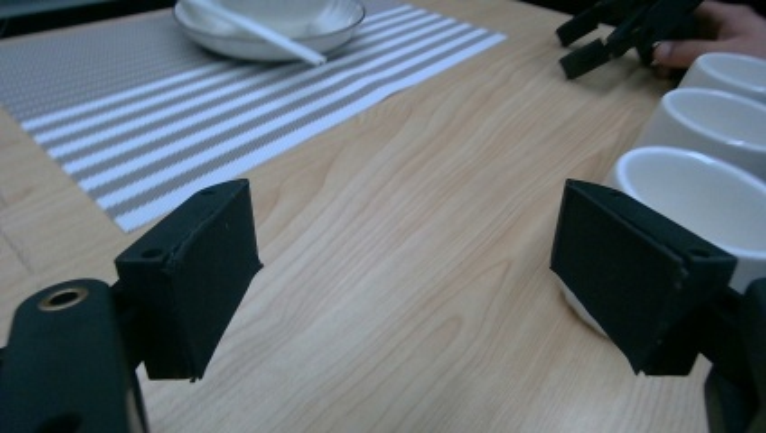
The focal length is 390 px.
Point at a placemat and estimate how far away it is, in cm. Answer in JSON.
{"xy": [156, 116], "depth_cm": 28.5}
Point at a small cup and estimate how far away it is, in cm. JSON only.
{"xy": [730, 73], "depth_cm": 25.5}
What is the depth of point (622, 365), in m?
0.169
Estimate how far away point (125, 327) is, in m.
0.064
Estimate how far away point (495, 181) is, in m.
0.258
